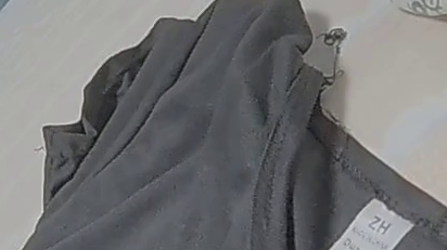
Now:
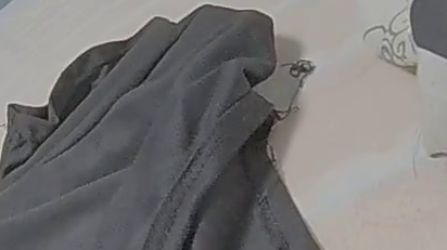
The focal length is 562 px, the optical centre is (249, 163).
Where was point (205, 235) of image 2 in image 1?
[302, 195]
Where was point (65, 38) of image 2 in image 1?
[62, 57]
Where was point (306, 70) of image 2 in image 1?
[339, 37]
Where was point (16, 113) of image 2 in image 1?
[52, 133]
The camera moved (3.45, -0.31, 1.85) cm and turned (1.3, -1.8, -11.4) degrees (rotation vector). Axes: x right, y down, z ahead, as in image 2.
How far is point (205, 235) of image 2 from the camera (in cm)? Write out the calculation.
Same point in image 1: (302, 195)
Lens distortion: small
Corrected for the turn = (302, 195) rotated by (-1.3, 1.8, 11.4) degrees = (311, 220)
Parallax in x = 311 - 205 = 106 px
Pixels from centre = 311 - 249 = 62 px
Depth = (focal length * move right - pixels from centre * move ahead) / parallax = (562 * 3.45 - 62 * 1.85) / 106 = (1938.9 - 114.7) / 106 = 1824.2 / 106 = 17.2 cm
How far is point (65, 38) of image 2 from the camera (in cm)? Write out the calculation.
Same point in image 1: (62, 57)
Lens distortion: too large to triangulate
Depth by eye: about 55.2 cm
